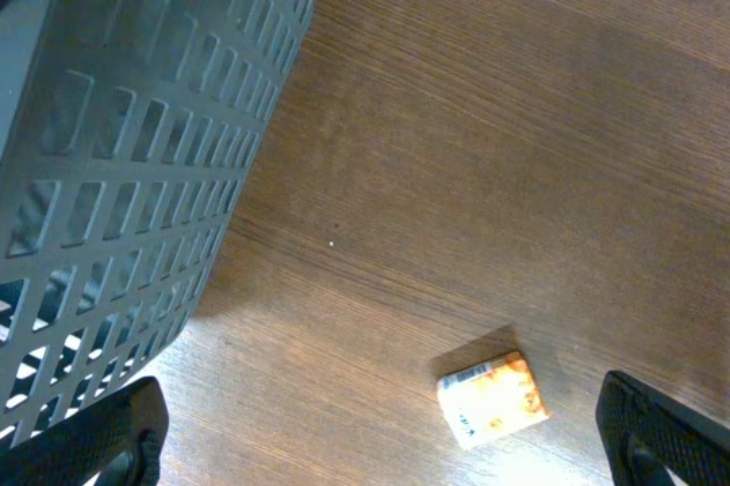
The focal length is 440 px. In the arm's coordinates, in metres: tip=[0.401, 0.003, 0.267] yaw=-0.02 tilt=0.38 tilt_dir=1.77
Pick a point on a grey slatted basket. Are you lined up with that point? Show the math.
Grey slatted basket: pixel (100, 176)
Where the gripper would land: (412, 258)
Error right in the picture ≈ -0.112 m
Error up in the picture ≈ 0.053 m
Picture right, in the arm's axes = (cos(yaw), sin(yaw)) = (cos(-0.02), sin(-0.02)) = (1.000, -0.020)
Picture up, in the arm's axes = (-sin(yaw), cos(yaw)) = (0.020, 1.000)
Move = error right × picture right + error up × picture up = -0.112 × (1.000, -0.020) + 0.053 × (0.020, 1.000) = (-0.111, 0.055) m
Target = tip + move = (0.401, 0.003) + (-0.111, 0.055) = (0.290, 0.058) m
Distance to move = √((-0.111)² + 0.055²) = 0.124 m
Lined up (within 0.02 m)? 0.124 ≥ 0.02, so no
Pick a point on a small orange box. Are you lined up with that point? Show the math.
Small orange box: pixel (494, 400)
Where the gripper would land: (412, 258)
Error right in the picture ≈ 0.068 m
Error up in the picture ≈ -0.110 m
Picture right, in the arm's axes = (cos(yaw), sin(yaw)) = (cos(-0.02), sin(-0.02)) = (1.000, -0.020)
Picture up, in the arm's axes = (-sin(yaw), cos(yaw)) = (0.020, 1.000)
Move = error right × picture right + error up × picture up = 0.068 × (1.000, -0.020) + (-0.110) × (0.020, 1.000) = (0.066, -0.111) m
Target = tip + move = (0.401, 0.003) + (0.066, -0.111) = (0.467, -0.108) m
Distance to move = √(0.066² + (-0.111)²) = 0.129 m
Lined up (within 0.02 m)? 0.129 ≥ 0.02, so no
